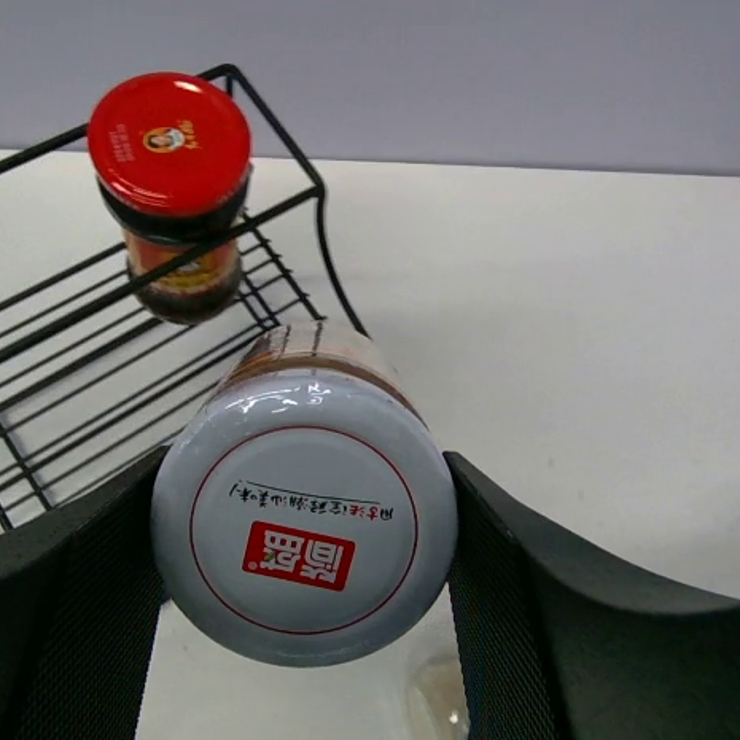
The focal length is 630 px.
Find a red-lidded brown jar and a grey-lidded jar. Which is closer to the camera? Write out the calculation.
Red-lidded brown jar: pixel (167, 136), depth ≈ 25.1 cm
Grey-lidded jar: pixel (306, 497), depth ≈ 11.4 cm
Depths: 11.4 < 25.1
Answer: grey-lidded jar
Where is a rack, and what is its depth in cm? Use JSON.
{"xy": [11, 412], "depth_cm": 47.1}
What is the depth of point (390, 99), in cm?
51.8
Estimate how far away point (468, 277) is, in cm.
57.1
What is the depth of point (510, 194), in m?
0.605
